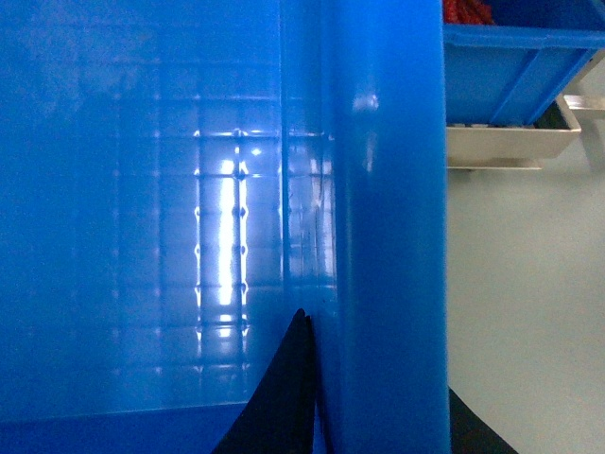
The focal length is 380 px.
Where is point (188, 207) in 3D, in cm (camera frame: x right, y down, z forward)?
(-6.7, -1.5, 21.3)

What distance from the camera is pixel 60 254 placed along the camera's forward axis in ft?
0.671

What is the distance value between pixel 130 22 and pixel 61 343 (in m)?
0.183

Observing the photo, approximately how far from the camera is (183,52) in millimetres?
218

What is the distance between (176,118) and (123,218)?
6.3cm

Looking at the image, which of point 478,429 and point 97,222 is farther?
point 97,222

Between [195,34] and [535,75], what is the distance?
1.750ft

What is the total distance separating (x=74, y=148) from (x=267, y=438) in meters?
0.209

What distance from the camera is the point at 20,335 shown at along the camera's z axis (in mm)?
200

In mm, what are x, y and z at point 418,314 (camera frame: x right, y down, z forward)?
(17, 13, 60)

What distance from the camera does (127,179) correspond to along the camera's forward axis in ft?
0.691

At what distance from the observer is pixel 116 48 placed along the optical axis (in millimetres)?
215

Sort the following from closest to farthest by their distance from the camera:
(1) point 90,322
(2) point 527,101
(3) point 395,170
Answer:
(3) point 395,170, (1) point 90,322, (2) point 527,101

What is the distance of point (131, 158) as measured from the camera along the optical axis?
0.695 ft

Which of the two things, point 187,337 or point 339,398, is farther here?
point 187,337

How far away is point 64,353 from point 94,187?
9.0 centimetres

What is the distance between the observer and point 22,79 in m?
0.209

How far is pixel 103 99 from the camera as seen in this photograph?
8.37 inches

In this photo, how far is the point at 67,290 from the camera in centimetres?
20.4

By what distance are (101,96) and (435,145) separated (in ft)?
0.703

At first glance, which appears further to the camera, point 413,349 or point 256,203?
point 256,203

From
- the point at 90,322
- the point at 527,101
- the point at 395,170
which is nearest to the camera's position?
the point at 395,170

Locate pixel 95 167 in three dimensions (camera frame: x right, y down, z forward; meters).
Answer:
(-0.118, -0.037, 0.209)
